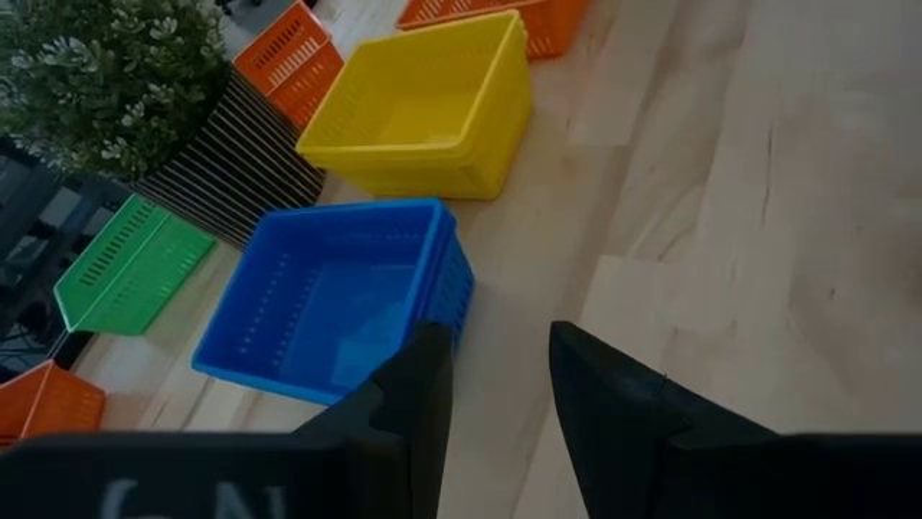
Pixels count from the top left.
Question: Lateral shift needed to align the end effector with the blue basket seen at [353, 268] (cm)?
Answer: Left: 9.4cm

Question: Aligning with the potted plant. Lateral correction? Vertical correction (cm)?
Answer: Left: 23.1cm; up: 4.9cm

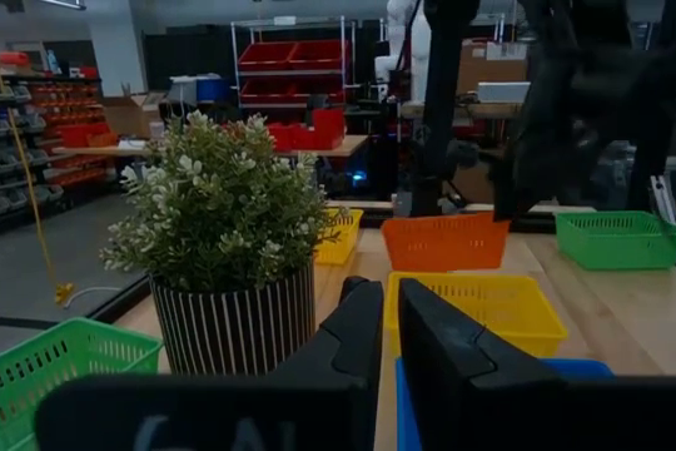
Question: Lateral shift needed to align the end effector with the potted plant (cm)?
Answer: Left: 9.9cm

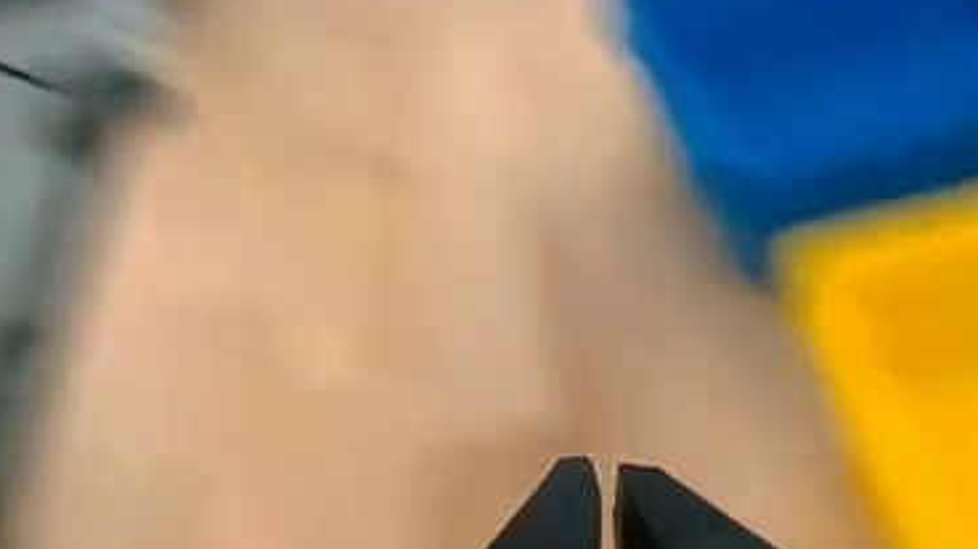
Question: Lateral shift needed to align the end effector with the blue basket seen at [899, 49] (cm)?
Answer: Right: 13.2cm

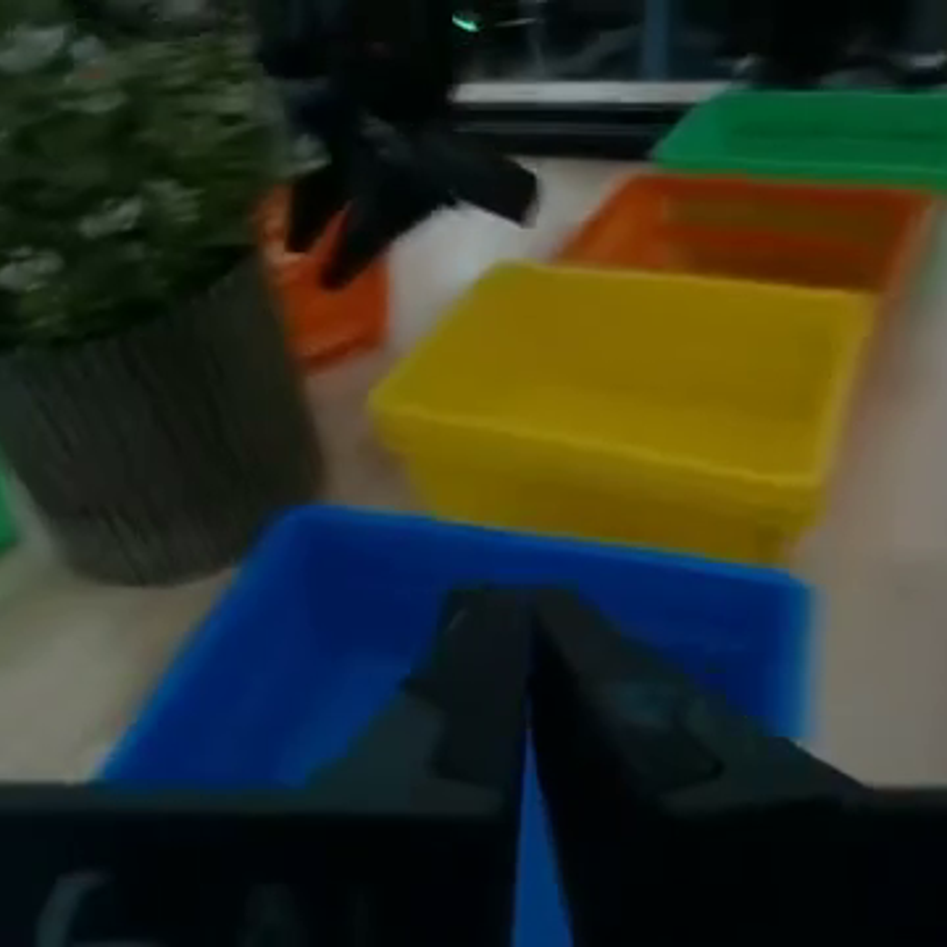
Question: Lateral shift needed to align the end effector with the potted plant (cm)?
Answer: Left: 13.8cm

